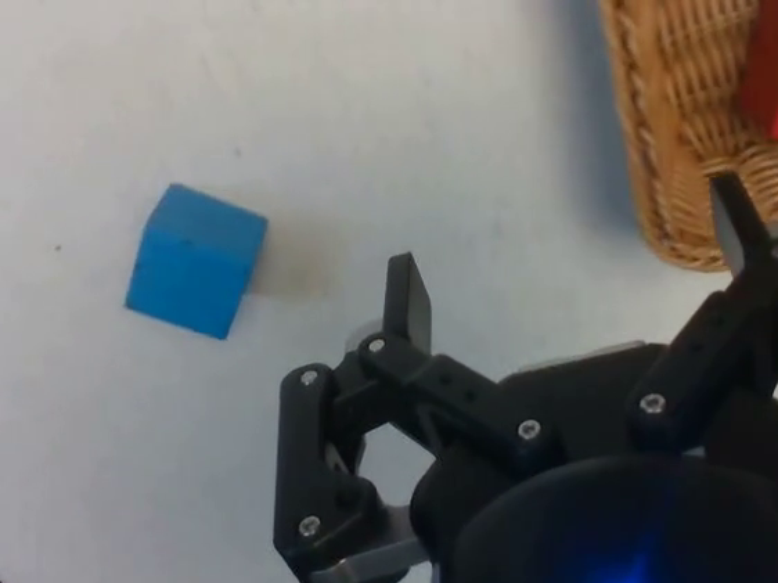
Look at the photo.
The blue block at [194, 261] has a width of 5.1 centimetres.
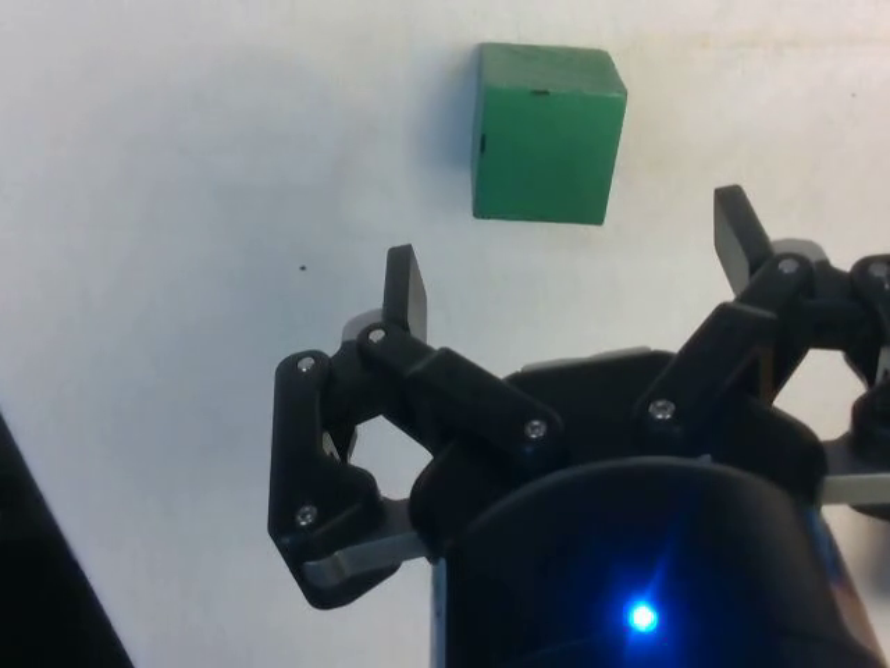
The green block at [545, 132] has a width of 5.0 centimetres.
